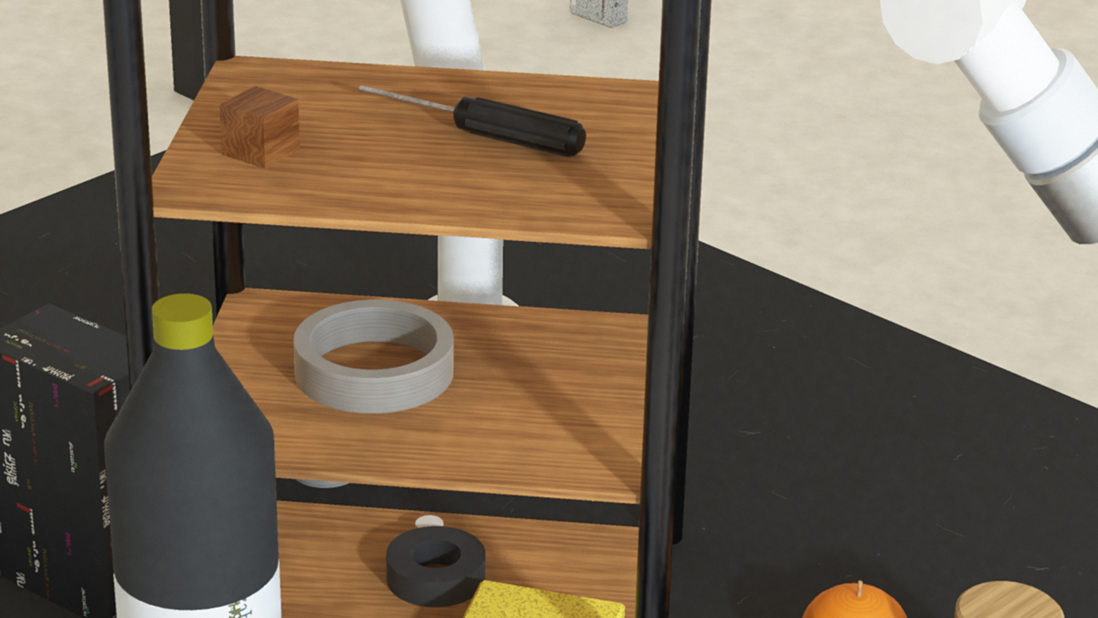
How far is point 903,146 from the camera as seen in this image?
443.6cm

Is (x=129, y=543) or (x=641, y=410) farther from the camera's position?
(x=641, y=410)

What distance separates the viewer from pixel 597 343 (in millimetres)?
1552

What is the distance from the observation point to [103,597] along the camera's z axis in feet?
5.078

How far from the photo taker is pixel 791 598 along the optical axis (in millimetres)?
1605

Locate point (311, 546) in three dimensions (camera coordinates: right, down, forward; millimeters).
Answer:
(-154, 154, 1635)

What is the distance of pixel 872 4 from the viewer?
16.466ft

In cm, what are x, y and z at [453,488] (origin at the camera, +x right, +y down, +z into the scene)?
(-5.3, 10.1, 141.3)

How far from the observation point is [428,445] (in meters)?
1.444

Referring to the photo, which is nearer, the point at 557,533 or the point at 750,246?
the point at 557,533

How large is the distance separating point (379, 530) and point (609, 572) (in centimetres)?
15.6

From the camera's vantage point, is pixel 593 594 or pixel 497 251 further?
pixel 497 251

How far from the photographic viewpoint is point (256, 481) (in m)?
1.299

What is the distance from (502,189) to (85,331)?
31.5 cm

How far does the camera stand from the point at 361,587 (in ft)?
5.235

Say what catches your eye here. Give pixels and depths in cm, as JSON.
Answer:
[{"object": "bottle", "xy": [191, 481], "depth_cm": 127.6}]

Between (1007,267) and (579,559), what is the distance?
8.286 feet

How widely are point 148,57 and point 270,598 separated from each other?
348.0 centimetres
